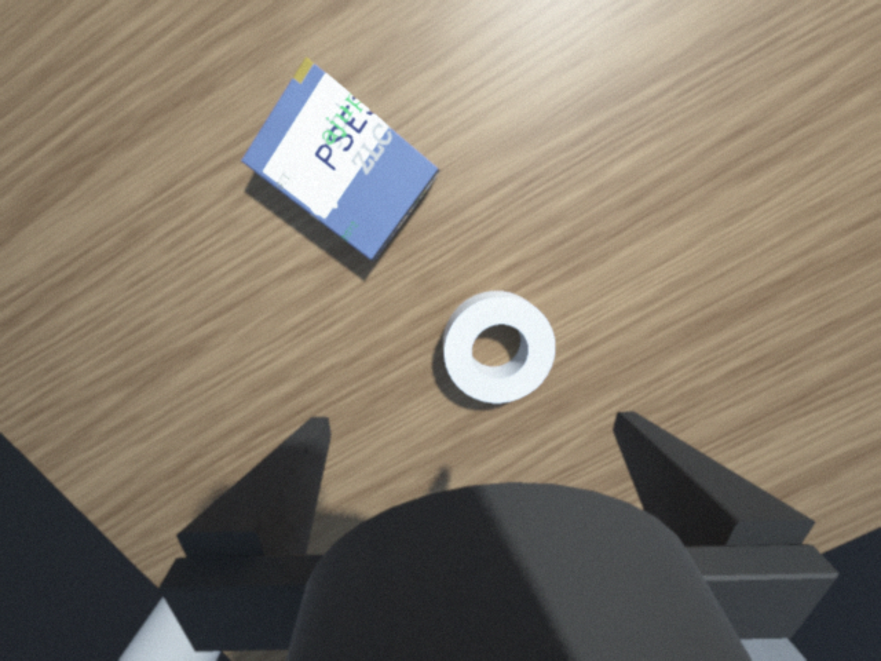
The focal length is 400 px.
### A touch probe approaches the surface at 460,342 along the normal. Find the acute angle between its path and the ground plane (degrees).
90

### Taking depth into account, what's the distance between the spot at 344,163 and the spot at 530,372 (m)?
0.145

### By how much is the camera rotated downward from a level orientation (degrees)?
75

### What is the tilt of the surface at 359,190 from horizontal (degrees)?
0

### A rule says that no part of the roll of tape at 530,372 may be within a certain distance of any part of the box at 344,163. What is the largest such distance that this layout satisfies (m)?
0.053

